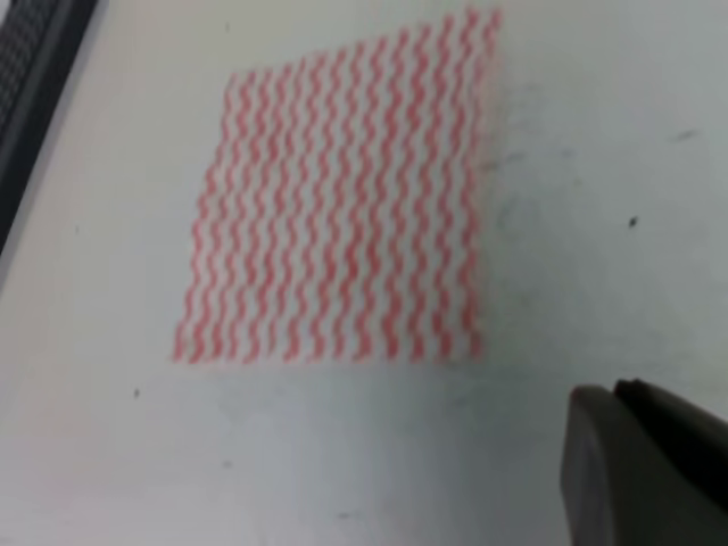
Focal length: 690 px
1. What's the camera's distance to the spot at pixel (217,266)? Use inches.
16.5 inches.
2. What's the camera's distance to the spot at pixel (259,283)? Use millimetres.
399 millimetres.
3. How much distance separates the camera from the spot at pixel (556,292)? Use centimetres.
31.3 centimetres.
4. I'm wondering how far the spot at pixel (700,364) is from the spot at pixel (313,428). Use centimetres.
17.8 centimetres.
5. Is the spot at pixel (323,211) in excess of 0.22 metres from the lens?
Yes.
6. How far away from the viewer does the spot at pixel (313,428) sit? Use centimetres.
34.9 centimetres.
